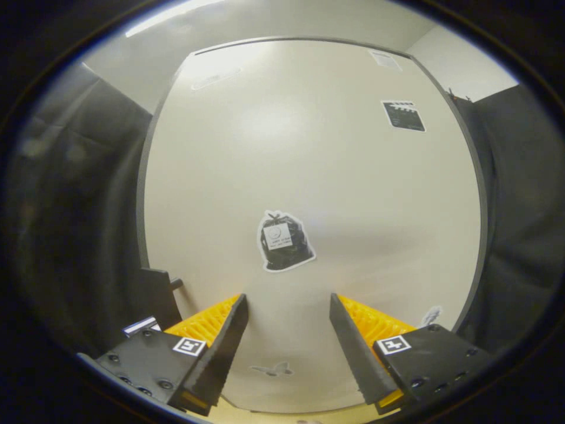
Operator: Do you think the spot at <188, 204> or the spot at <364, 274> is closer to the camera?
Robot: I'd say the spot at <364, 274>.
Operator: Where along the depth axis is the spot at <158, 168>, counting from the camera?
Robot: About 19.1 cm from the camera.
Operator: Which is nearer to us in this shot, the spot at <181, 215> or the spot at <327, 277>?
Robot: That would be the spot at <327, 277>.
Operator: What depth does the camera see the spot at <305, 328> at?
Robot: Looks like 14.2 cm.
Operator: If I'm looking through this camera, how far away is the spot at <359, 234>?
Robot: Maybe 14.7 cm.
Operator: Roughly how far is the spot at <181, 215> from the spot at <364, 274> in the actual scene?
Robot: roughly 18.0 cm
